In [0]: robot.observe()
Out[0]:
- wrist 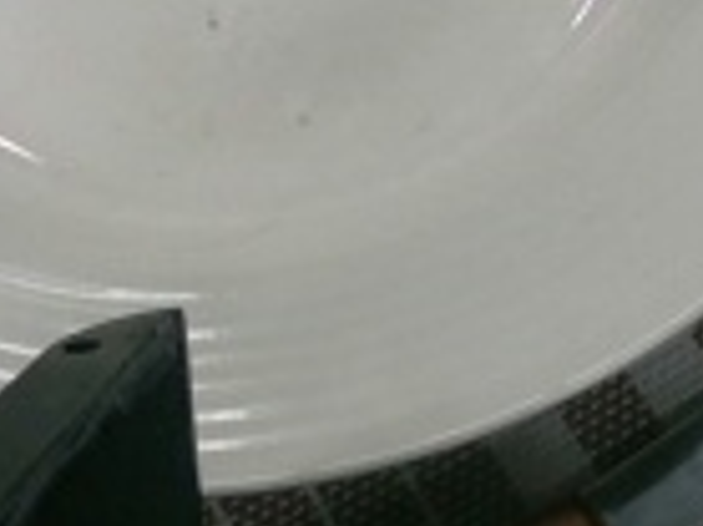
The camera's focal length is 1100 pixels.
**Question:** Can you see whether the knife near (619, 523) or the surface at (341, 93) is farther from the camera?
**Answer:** surface at (341, 93)

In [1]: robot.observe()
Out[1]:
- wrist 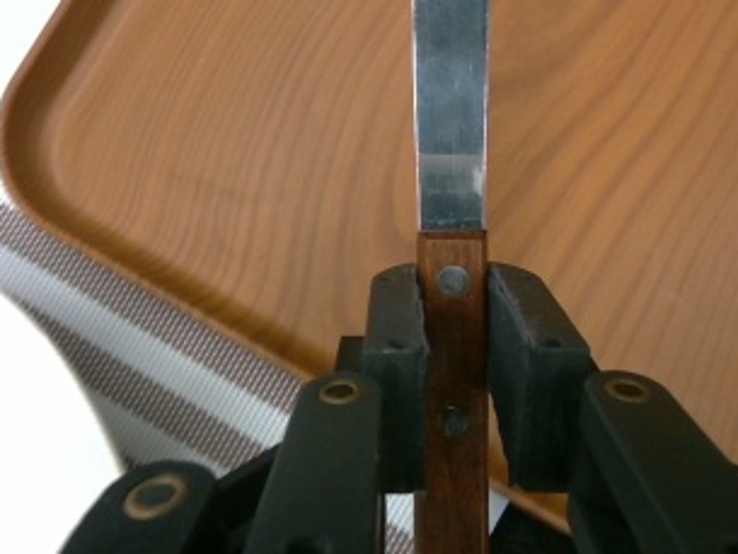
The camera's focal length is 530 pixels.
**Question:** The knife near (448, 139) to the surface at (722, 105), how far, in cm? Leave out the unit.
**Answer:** 11.2

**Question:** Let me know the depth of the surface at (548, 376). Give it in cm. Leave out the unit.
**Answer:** 7.2

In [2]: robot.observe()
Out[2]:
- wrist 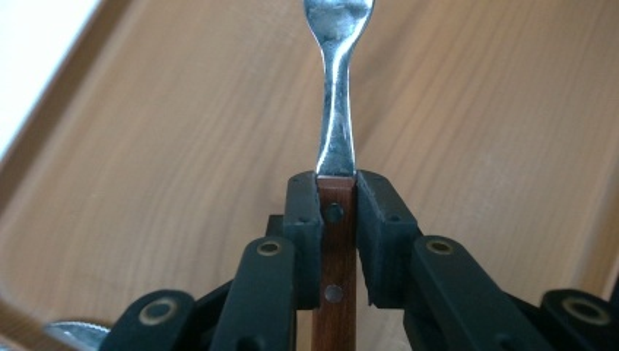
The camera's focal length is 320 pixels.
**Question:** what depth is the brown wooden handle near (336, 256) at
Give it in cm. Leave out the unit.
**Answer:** 9.2

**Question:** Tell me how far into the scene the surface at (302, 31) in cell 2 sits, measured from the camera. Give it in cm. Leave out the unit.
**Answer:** 16.1

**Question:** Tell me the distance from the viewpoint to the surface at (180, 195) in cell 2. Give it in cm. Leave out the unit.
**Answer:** 14.9

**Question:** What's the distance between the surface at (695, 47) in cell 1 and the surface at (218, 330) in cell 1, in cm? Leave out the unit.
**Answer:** 16.4

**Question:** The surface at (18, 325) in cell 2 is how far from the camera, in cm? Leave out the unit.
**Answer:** 13.7

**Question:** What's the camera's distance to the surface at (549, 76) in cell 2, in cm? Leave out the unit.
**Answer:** 15.6

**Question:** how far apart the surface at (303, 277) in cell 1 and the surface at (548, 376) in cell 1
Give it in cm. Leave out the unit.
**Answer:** 9.5

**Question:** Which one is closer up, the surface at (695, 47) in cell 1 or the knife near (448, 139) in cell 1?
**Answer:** knife near (448, 139) in cell 1

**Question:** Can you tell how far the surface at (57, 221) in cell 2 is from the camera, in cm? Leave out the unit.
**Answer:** 14.8

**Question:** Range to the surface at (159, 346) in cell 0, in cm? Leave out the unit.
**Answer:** 9.3

